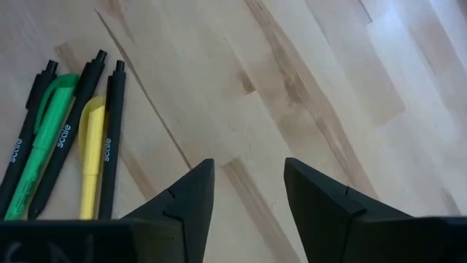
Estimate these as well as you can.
If the robot shifts sideways to the camera's left, does it go away from or toward the black pen at (88, 81)?
toward
For a grab at the centre of this view, which way should the robot correct to get the green pen at (62, 85), right or left?
left
If the black pen at (88, 81) were moved to the opposite side of the gripper, would it then be to the right of the gripper from the camera's view?
yes
Should a person facing the camera turn left to look at the green pen at (62, 85)?
no
If you pull the yellow pen at (95, 112) toward the centre of the photo, on which side of it are you, right or left?
right
